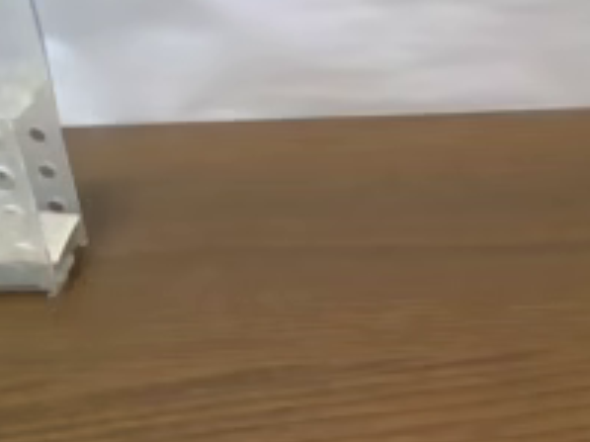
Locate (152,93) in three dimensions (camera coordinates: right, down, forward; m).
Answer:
(-0.084, -0.078, 0.640)

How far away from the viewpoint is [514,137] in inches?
22.79

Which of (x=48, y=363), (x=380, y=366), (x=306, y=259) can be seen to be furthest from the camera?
(x=306, y=259)

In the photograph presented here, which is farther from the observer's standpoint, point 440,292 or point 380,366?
point 440,292

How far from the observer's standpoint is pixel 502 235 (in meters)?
0.48

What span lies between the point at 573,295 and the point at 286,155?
8.50 inches

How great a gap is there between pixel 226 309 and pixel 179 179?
139 mm

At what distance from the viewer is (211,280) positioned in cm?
47.8

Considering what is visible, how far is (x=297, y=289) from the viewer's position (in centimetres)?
46.2

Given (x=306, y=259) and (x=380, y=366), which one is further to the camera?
(x=306, y=259)

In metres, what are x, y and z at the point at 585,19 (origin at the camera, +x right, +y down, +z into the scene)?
(0.179, -0.126, 0.585)

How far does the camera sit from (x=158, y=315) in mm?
455

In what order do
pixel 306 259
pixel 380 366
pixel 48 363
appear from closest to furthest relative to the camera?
1. pixel 380 366
2. pixel 48 363
3. pixel 306 259

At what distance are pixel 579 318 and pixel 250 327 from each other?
0.476 ft

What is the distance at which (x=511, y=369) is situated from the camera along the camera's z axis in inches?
15.39

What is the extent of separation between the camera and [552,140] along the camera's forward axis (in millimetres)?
570

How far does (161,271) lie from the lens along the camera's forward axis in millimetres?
488

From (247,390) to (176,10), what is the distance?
290mm

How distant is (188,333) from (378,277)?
0.296 feet

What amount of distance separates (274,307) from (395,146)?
6.78 inches

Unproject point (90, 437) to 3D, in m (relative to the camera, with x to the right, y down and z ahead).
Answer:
(-0.074, 0.082, 0.386)

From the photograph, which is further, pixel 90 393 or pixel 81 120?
pixel 81 120

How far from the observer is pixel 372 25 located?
604 mm
